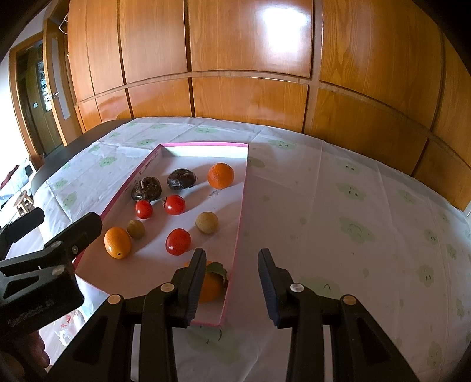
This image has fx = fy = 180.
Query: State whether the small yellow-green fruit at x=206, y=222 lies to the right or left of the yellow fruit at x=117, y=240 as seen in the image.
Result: right
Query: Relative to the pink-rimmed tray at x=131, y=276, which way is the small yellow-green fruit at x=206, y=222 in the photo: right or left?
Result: right
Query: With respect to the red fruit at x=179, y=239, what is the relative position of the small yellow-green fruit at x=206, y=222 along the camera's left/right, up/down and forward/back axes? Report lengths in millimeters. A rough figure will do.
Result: right 28, up 17 and forward 18
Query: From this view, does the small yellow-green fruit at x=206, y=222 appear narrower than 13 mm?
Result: no
